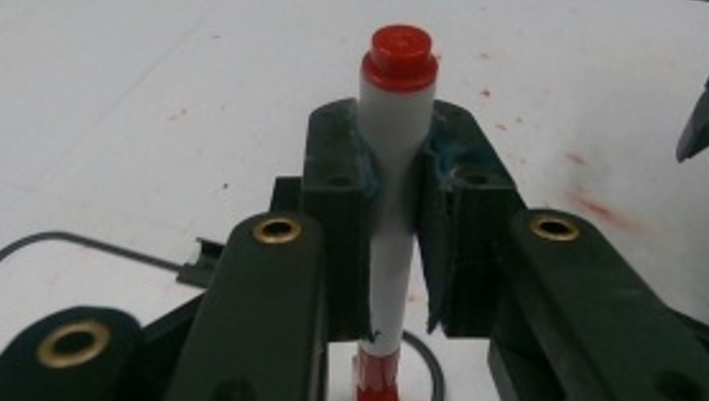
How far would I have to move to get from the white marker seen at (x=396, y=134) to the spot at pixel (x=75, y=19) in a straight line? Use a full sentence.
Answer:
The segment joining the white marker seen at (x=396, y=134) and the spot at pixel (x=75, y=19) has a length of 0.301 m.
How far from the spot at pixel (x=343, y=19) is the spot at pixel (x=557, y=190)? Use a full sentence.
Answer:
The real-world distance between the spot at pixel (x=557, y=190) and the spot at pixel (x=343, y=19) is approximately 0.172 m.
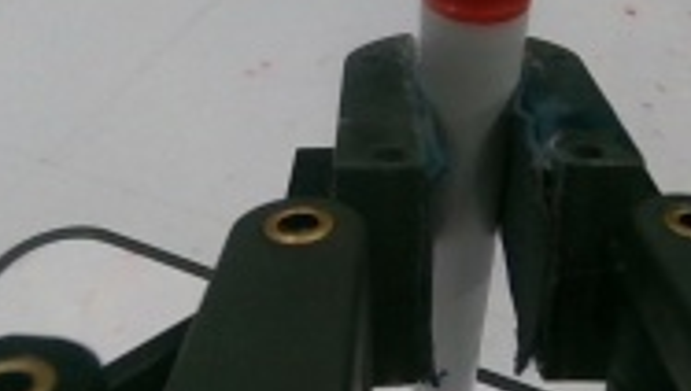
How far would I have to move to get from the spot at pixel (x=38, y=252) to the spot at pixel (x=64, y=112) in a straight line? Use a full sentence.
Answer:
The segment joining the spot at pixel (x=38, y=252) and the spot at pixel (x=64, y=112) has a length of 0.060 m.
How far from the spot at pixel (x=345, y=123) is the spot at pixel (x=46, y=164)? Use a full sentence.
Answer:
The real-world distance between the spot at pixel (x=46, y=164) and the spot at pixel (x=345, y=123) is approximately 0.165 m.
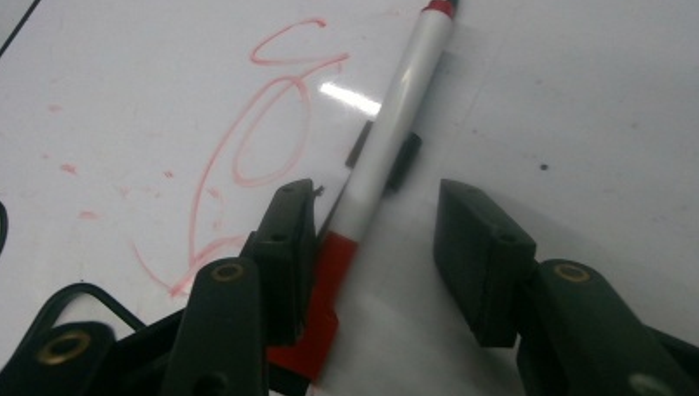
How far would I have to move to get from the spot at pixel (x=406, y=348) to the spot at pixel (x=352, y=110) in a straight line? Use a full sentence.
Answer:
The segment joining the spot at pixel (x=406, y=348) and the spot at pixel (x=352, y=110) has a length of 0.075 m.
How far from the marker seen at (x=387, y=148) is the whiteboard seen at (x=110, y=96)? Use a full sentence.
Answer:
The real-world distance between the whiteboard seen at (x=110, y=96) and the marker seen at (x=387, y=148) is approximately 0.126 m.
